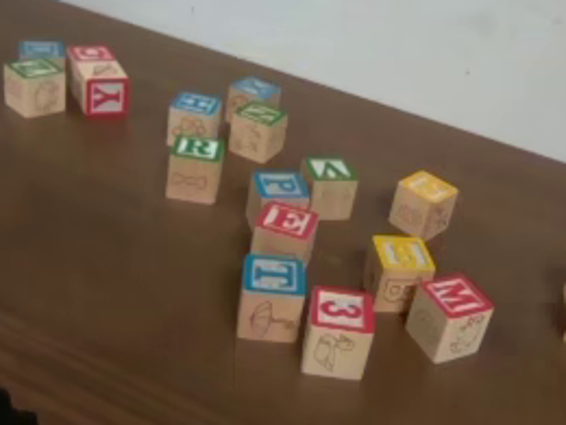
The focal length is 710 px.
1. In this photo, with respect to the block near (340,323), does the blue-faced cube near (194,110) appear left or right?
left
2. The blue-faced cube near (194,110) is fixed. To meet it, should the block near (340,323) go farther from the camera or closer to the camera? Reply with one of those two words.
farther
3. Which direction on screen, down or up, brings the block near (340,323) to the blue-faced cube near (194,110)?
up
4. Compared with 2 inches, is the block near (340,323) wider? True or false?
false
